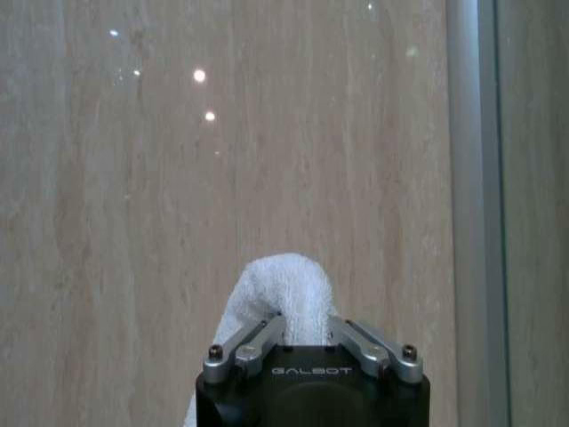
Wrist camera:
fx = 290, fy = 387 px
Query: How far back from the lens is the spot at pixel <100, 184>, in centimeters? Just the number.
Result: 27.2
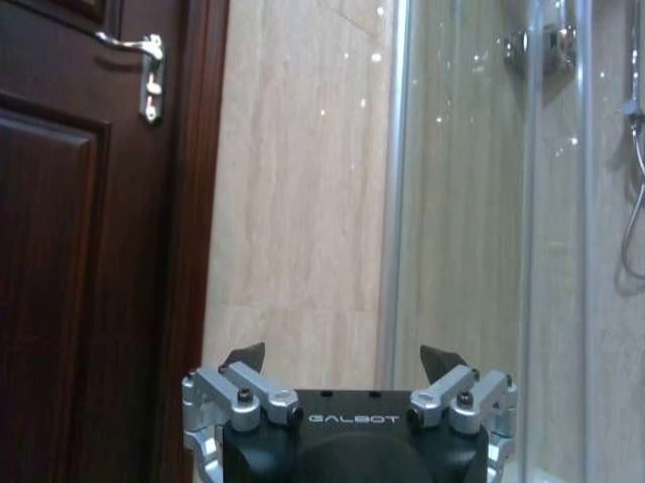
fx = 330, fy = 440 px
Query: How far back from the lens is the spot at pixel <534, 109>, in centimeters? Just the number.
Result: 69.6
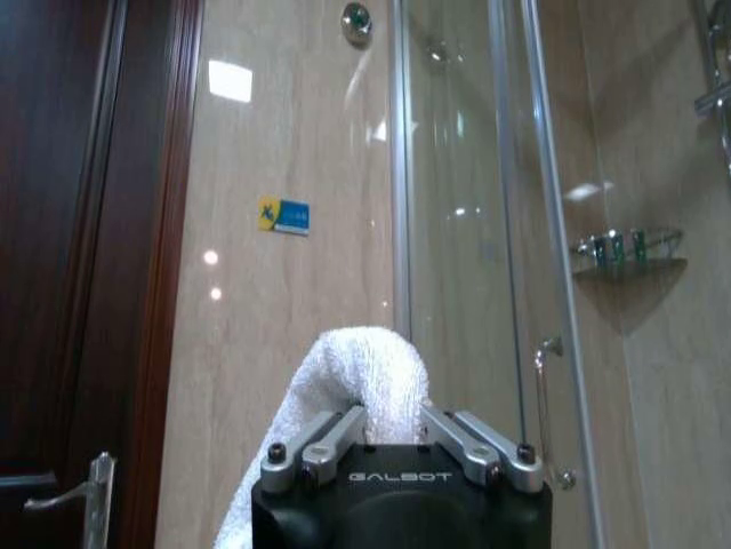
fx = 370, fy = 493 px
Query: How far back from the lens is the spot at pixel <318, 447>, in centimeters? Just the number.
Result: 13.0
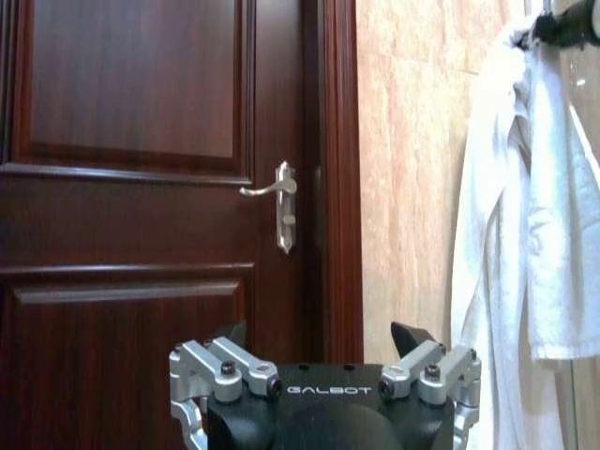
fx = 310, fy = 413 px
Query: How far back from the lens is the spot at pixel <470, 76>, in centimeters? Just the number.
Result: 73.4
